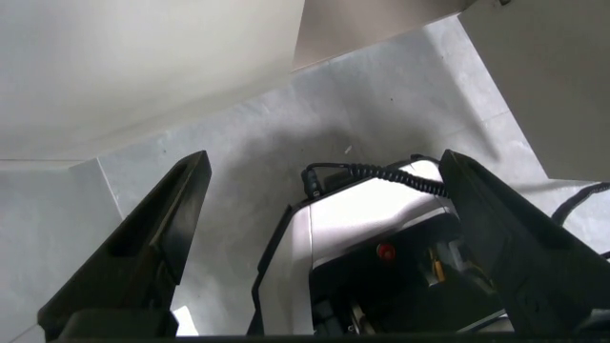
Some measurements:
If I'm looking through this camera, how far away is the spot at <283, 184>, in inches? 28.8 inches
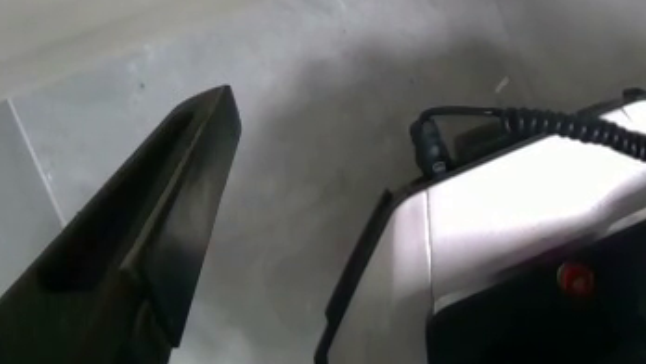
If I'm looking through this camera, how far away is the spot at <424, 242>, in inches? 19.3 inches
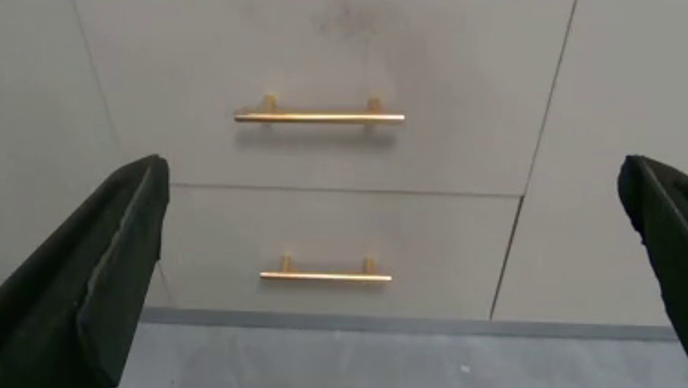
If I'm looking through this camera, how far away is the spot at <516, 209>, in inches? 24.4 inches
